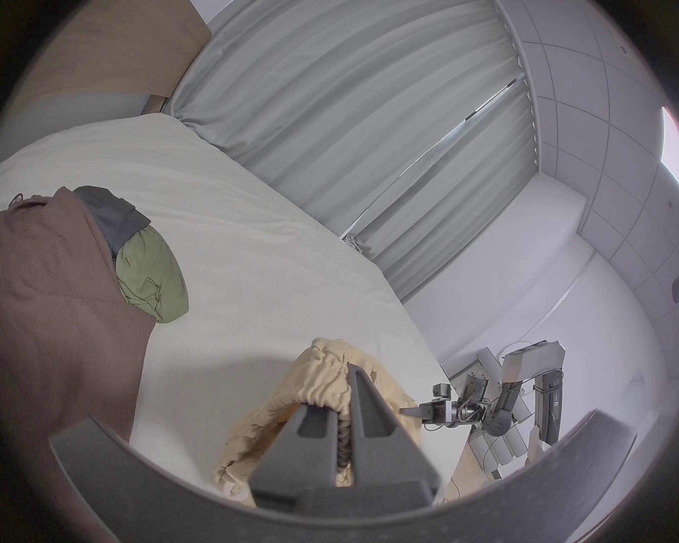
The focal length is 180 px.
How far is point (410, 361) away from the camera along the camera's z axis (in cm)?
68.7

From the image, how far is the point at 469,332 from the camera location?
1.806 meters

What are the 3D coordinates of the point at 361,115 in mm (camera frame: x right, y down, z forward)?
(132, -909, 864)

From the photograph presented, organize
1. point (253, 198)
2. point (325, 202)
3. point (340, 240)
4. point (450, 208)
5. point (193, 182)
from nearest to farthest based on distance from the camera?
point (193, 182), point (253, 198), point (325, 202), point (340, 240), point (450, 208)

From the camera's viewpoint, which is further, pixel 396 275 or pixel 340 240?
pixel 396 275

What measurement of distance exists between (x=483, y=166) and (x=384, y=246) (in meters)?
1.238

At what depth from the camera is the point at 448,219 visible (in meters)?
1.593

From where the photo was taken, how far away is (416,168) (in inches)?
46.18

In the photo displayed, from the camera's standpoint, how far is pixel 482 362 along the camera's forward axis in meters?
1.648

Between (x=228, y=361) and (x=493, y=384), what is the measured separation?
2520 mm

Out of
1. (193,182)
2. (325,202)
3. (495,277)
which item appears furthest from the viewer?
(495,277)

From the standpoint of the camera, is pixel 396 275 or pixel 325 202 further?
pixel 396 275

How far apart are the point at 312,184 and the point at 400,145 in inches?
25.38

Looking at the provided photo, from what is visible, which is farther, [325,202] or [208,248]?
[325,202]

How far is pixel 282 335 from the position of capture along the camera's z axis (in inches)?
13.09

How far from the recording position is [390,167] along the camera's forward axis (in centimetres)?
113.4

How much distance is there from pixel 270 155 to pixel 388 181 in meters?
0.805

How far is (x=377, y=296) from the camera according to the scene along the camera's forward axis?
3.326 ft

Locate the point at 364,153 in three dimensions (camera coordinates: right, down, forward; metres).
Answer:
(0.159, -0.749, 1.031)

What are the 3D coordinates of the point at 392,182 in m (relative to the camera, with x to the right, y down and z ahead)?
(0.382, -0.642, 1.214)

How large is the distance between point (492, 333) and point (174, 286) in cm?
268.9

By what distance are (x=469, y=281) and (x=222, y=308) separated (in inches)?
92.33

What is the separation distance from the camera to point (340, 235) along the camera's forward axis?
1.422 m
